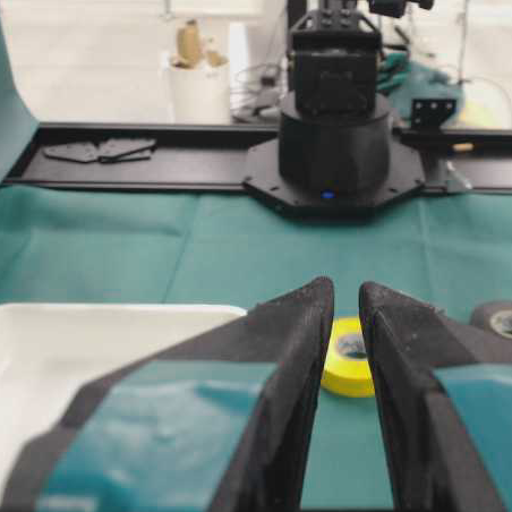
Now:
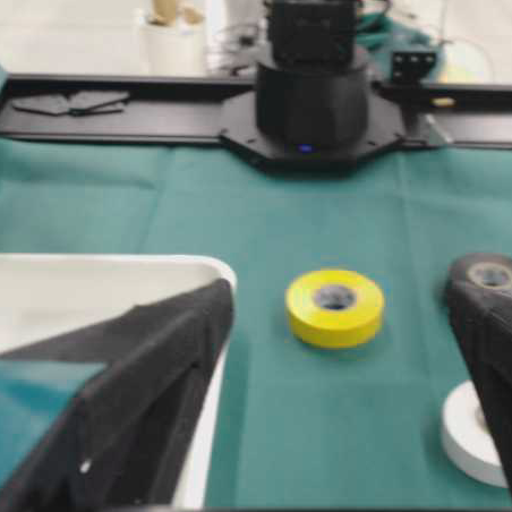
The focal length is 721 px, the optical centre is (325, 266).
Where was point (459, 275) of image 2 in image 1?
[480, 323]
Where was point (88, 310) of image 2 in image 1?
[117, 358]
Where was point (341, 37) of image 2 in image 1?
[364, 88]
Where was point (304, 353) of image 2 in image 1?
[327, 402]
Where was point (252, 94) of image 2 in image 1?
[275, 142]
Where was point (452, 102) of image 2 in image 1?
[471, 147]
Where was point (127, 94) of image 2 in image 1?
[154, 141]
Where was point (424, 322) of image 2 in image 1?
hidden
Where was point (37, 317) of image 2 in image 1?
[68, 365]
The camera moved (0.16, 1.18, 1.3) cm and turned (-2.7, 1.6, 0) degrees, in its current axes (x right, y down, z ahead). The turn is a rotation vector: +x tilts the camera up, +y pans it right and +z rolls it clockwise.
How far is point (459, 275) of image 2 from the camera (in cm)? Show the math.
Match in image 1: (480, 323)
Lens distortion: small
With the camera's turn undone = (480, 323) rotated by (2.7, -1.6, 0) degrees = (459, 289)
Shift in y = 289 - 275 = 14 px
Pixels from centre = 289 - 266 = 23 px
Depth = (focal length · move down - pixels from centre · move ahead) / shift = (721 · 1.18 - 23 · 1.3) / 14 = (850.78 - 29.9) / 14 = 820.88 / 14 = 58.6 cm
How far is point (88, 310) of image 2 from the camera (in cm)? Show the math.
Match in image 1: (117, 358)
Lens distortion: small
With the camera's turn undone = (117, 358) rotated by (2.7, -1.6, 0) degrees = (96, 324)
Shift in y = 324 - 310 = 14 px
Pixels from centre = 324 - 266 = 58 px
Depth = (focal length · move down - pixels from centre · move ahead) / shift = (721 · 1.18 - 58 · 1.3) / 14 = (850.78 - 75.4) / 14 = 775.38 / 14 = 55.4 cm
